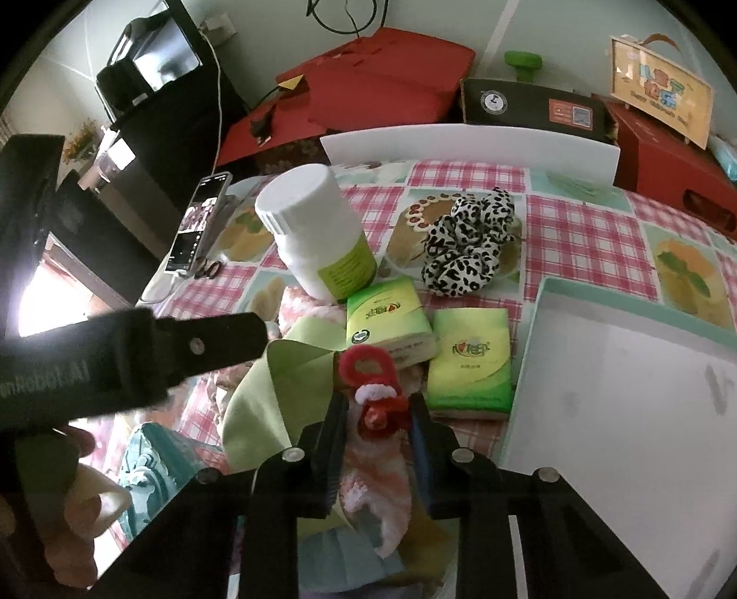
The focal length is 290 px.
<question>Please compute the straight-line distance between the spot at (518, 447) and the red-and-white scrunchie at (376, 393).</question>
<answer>0.089 metres</answer>
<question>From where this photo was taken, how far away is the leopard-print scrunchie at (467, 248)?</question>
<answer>0.199 metres</answer>
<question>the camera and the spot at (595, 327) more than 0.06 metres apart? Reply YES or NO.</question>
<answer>YES</answer>
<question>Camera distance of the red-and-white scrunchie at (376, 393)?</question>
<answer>0.112 metres</answer>
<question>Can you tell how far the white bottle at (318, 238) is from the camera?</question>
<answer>0.162 metres</answer>
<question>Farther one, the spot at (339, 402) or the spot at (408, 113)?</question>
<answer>the spot at (408, 113)</answer>
